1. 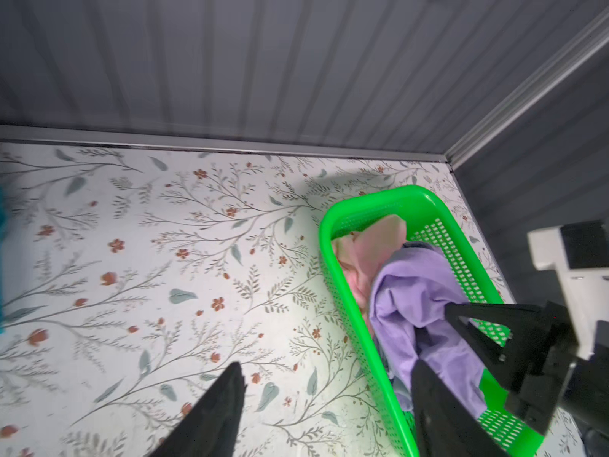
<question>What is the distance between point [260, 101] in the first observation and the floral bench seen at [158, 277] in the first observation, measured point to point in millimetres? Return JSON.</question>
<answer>{"value_mm": 293}</answer>
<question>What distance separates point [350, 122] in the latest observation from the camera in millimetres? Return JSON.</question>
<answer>{"value_mm": 523}</answer>
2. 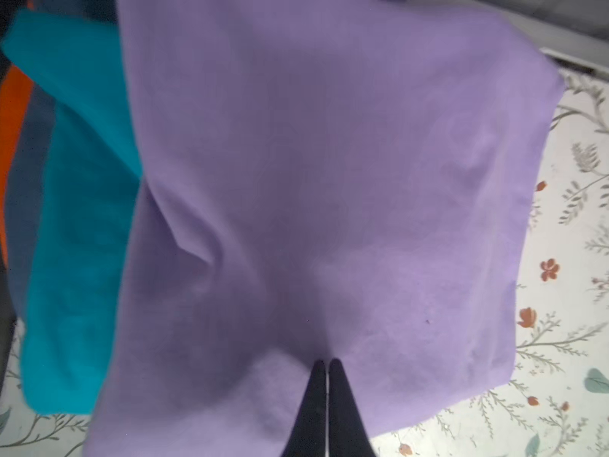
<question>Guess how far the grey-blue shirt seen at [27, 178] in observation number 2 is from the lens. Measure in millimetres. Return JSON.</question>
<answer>{"value_mm": 148}</answer>
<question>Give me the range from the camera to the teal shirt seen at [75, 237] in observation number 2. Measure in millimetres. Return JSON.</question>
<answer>{"value_mm": 122}</answer>
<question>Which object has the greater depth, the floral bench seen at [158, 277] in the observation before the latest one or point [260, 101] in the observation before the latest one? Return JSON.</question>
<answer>{"value": "point [260, 101] in the observation before the latest one"}</answer>
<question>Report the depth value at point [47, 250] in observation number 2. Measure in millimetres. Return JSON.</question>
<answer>{"value_mm": 120}</answer>
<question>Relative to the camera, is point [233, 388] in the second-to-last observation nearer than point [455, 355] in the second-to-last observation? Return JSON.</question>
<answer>{"value": true}</answer>
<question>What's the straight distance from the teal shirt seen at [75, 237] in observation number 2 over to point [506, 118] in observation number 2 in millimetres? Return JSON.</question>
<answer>{"value_mm": 204}</answer>
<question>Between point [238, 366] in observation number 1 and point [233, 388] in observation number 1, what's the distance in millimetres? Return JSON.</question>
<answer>{"value_mm": 8}</answer>
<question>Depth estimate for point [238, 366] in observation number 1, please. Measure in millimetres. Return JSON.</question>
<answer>{"value_mm": 94}</answer>
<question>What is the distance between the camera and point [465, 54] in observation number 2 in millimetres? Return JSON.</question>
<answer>{"value_mm": 103}</answer>
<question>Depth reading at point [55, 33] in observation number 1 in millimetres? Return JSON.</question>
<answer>{"value_mm": 306}</answer>
